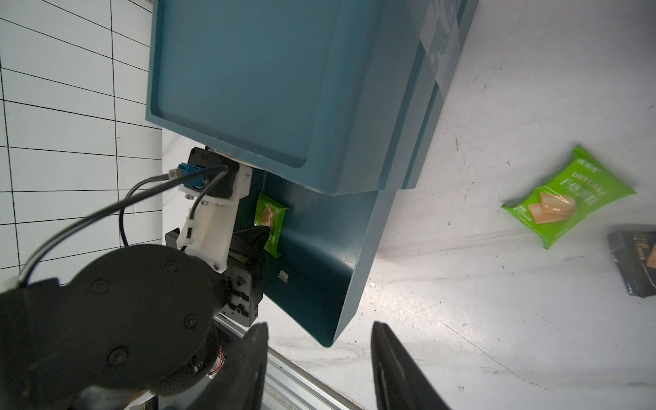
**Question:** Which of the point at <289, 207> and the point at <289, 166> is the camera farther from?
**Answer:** point at <289, 207>

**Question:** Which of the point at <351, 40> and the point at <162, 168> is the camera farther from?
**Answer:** point at <162, 168>

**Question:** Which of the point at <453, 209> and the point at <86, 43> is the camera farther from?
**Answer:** point at <86, 43>

